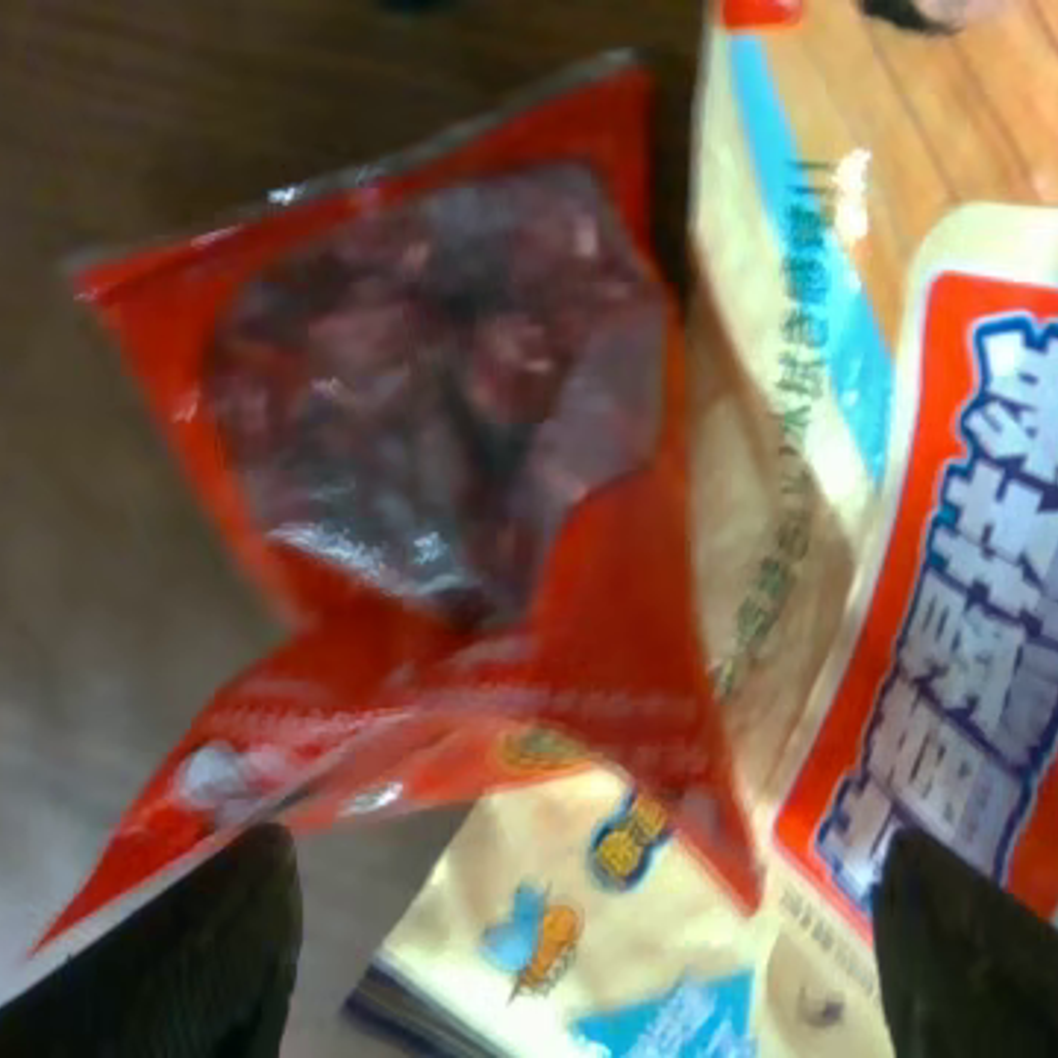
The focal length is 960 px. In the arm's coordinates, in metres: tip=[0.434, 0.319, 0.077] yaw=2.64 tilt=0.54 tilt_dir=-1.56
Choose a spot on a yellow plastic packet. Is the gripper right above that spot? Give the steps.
Yellow plastic packet: pixel (1033, 559)
Going straight down, the gripper lands at: (644, 806)
Error right in the picture ≈ 0.045 m
Error up in the picture ≈ 0.033 m
Picture right, in the arm's axes = (cos(yaw), sin(yaw)) = (cos(2.64), sin(2.64)) = (-0.877, 0.481)
Picture up, in the arm's axes = (-sin(yaw), cos(yaw)) = (-0.481, -0.877)
Move = error right × picture right + error up × picture up = 0.045 × (-0.877, 0.481) + 0.033 × (-0.481, -0.877) = (-0.055, -0.007) m
New position = tip + move = (0.434, 0.319) + (-0.055, -0.007) = (0.379, 0.312) m
Length of the move = √((-0.055)² + (-0.007)²) = 0.055 m
Lined up (within 0.02 m)? 0.055 ≥ 0.02, so no
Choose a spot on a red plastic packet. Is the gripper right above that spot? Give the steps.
Red plastic packet: pixel (412, 468)
Going straight down, the gripper lands at: (644, 806)
Error right in the picture ≈ -0.042 m
Error up in the picture ≈ 0.046 m
Picture right, in the arm's axes = (cos(yaw), sin(yaw)) = (cos(2.64), sin(2.64)) = (-0.877, 0.481)
Picture up, in the arm's axes = (-sin(yaw), cos(yaw)) = (-0.481, -0.877)
Move = error right × picture right + error up × picture up = -0.042 × (-0.877, 0.481) + 0.046 × (-0.481, -0.877) = (0.015, -0.061) m
New position = tip + move = (0.434, 0.319) + (0.015, -0.061) = (0.449, 0.258) m
Length of the move = √(0.015² + (-0.061)²) = 0.063 m
Lined up (within 0.02 m)? 0.063 ≥ 0.02, so no
